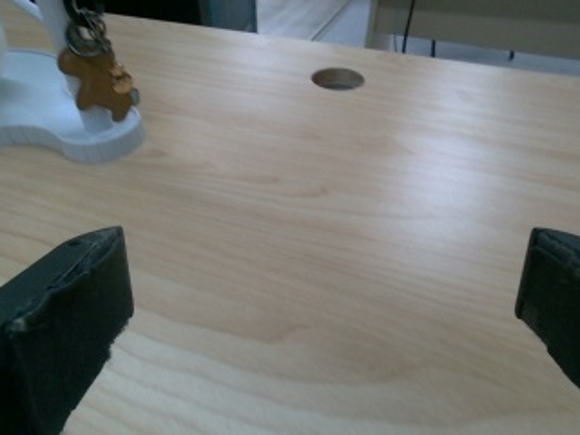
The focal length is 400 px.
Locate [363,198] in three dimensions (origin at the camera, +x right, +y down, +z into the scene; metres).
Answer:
(0.045, -0.012, 0.244)

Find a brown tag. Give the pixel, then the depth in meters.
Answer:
(95, 80), 0.249 meters

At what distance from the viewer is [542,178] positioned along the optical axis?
0.261 metres

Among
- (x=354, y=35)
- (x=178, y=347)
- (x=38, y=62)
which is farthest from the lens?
(x=354, y=35)

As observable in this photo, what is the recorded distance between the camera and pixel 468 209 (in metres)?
0.237

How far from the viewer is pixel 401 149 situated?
283mm

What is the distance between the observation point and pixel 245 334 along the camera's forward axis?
17.6cm

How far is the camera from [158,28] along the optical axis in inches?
18.36

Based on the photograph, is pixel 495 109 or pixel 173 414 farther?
pixel 495 109

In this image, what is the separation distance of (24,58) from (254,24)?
202.7 centimetres

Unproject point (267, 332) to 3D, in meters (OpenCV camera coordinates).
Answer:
(-0.010, 0.052, 0.177)

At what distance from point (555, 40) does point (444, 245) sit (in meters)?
1.385

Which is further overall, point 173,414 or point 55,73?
point 55,73

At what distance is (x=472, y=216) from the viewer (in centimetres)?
23.3

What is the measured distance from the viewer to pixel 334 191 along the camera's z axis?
0.248 metres

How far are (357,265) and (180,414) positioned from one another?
4.22 inches

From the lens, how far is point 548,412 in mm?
152

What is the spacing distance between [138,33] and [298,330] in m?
0.420
